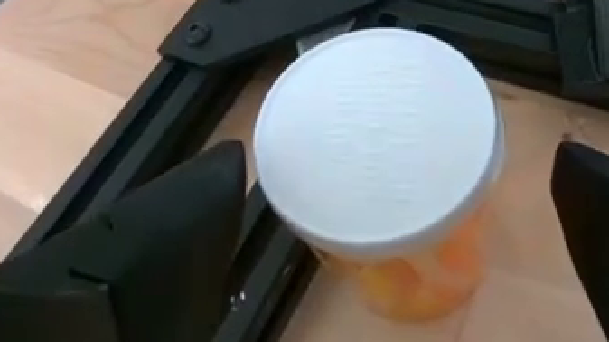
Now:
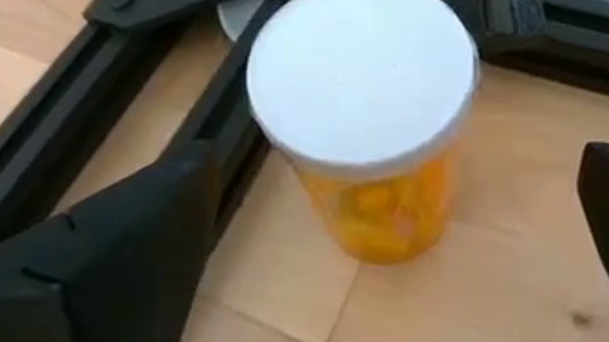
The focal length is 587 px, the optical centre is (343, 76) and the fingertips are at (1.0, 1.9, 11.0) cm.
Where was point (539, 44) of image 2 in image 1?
out of view
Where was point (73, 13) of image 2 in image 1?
[149, 47]
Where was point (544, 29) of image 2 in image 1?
out of view
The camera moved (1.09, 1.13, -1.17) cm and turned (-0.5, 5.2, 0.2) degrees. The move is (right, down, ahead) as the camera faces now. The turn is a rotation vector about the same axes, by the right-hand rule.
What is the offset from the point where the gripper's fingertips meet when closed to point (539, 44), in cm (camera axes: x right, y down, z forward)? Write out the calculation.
Match in image 1: out of view, so can't triangulate
Depth ≈ 16.9 cm
Right of the camera = (x − centre x) × depth ÷ focal length = (539 − 343) × 16.9 ÷ 587 = 5.6 cm
Down from the camera = (y − centre y) × depth ÷ focal length = (44 − 76) × 16.9 ÷ 587 = -0.9 cm
Offset = (right, down, depth) − fingertips = (5.6, -0.9, 16.9) − (1.0, 1.9, 11.0) = (4.6, -2.8, 5.9) cm
Would the fingertips close on that exact spot? no
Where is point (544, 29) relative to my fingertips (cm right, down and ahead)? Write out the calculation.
Match in image 1: out of view, so can't triangulate
Depth ≈ 16.8 cm
Right of the camera = (x − centre x) × depth ÷ focal length = (544 − 343) × 16.8 ÷ 587 = 5.8 cm
Down from the camera = (y − centre y) × depth ÷ focal length = (29 − 76) × 16.8 ÷ 587 = -1.3 cm
Offset = (right, down, depth) − fingertips = (5.8, -1.3, 16.8) − (1.0, 1.9, 11.0) = (4.8, -3.2, 5.8) cm
Would the fingertips close on that exact spot? no
